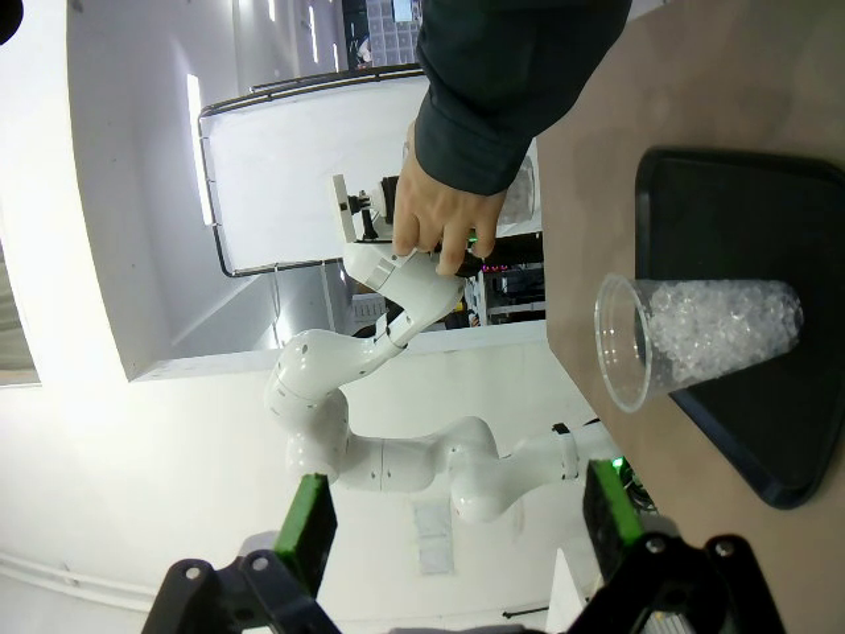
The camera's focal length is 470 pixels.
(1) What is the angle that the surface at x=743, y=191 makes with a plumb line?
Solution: 89°
